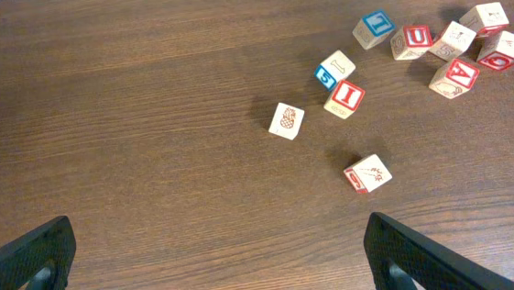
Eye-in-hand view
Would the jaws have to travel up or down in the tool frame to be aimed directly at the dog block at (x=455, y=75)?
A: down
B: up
A
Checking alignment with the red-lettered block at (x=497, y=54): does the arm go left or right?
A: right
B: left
A
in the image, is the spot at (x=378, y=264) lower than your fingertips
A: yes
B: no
A
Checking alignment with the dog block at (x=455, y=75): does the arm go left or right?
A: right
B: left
A
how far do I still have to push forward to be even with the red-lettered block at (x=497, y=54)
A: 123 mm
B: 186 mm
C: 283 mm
C
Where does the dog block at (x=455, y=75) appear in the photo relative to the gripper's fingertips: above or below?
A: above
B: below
A
